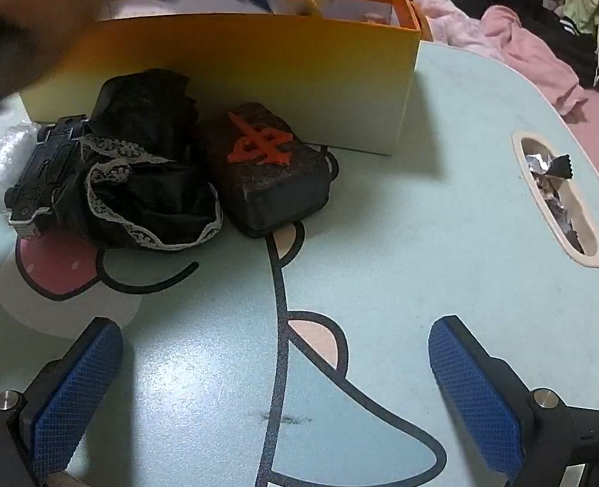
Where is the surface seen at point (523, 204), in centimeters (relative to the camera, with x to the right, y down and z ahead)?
(11.4, -1.8, 16.0)

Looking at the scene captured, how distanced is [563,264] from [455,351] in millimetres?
89

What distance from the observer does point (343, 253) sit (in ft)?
0.460

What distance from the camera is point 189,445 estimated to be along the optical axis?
0.309ft

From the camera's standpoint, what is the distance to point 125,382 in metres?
0.104

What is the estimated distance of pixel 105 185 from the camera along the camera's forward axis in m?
0.117

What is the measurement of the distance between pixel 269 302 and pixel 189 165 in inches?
2.36

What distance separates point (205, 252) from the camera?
0.138m

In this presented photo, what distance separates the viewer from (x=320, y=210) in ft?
0.502

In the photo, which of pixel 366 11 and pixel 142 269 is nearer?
pixel 142 269

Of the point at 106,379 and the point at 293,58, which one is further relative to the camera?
the point at 293,58

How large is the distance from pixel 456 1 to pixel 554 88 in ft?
1.360

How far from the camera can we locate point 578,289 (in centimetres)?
12.8

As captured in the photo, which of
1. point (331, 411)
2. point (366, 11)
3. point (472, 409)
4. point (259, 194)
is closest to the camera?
point (472, 409)

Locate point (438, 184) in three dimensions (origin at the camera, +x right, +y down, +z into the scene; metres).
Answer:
(0.067, -0.027, 0.166)

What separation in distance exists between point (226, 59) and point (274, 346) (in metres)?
0.117

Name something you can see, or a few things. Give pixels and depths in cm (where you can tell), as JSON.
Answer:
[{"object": "black toy gun", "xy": [48, 175], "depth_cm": 11.8}, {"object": "red character", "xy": [270, 150], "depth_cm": 13.4}, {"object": "orange box", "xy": [252, 74], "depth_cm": 14.5}, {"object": "mint-green cartoon-printed table", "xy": [395, 288], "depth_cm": 13.1}, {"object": "black lace-trimmed cloth", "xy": [146, 175]}]

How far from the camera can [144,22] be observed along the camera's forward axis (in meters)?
0.128
